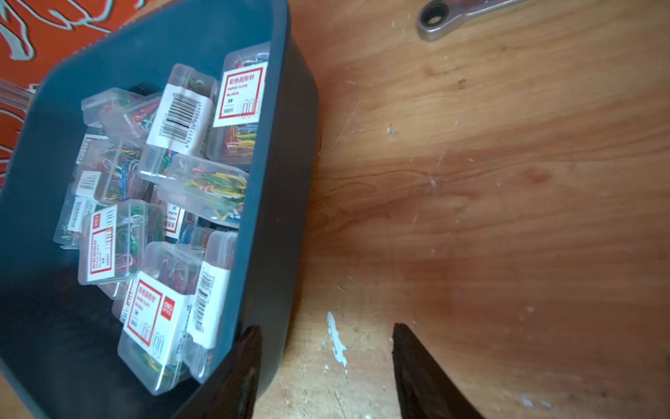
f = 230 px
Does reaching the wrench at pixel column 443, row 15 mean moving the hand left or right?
right

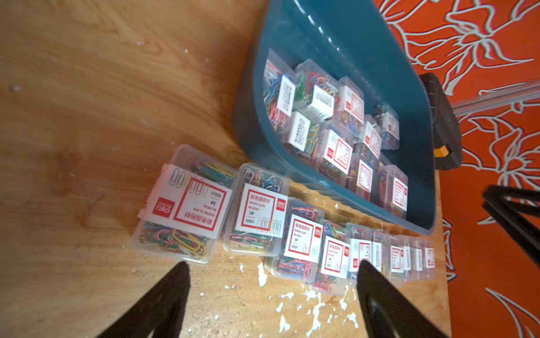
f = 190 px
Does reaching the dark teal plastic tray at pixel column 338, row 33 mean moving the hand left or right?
right

